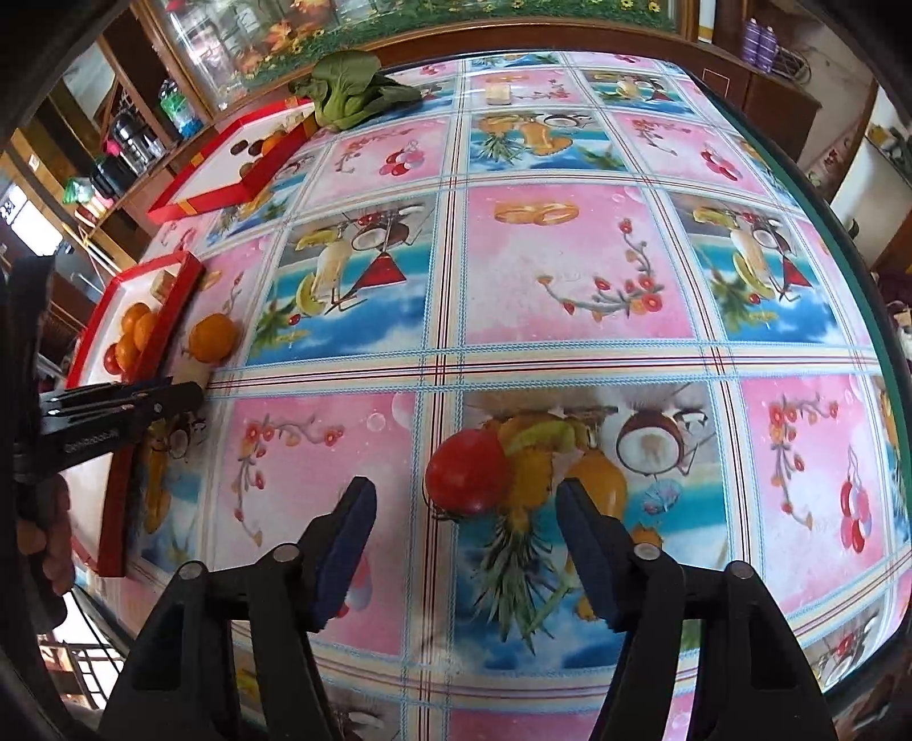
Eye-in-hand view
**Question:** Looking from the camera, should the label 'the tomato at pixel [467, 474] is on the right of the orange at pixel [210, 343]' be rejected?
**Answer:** No

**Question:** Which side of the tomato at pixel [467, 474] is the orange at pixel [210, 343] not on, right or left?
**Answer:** Right

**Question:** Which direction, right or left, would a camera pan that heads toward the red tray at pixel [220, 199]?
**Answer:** Left

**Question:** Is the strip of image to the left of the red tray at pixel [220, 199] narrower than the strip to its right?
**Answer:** Yes

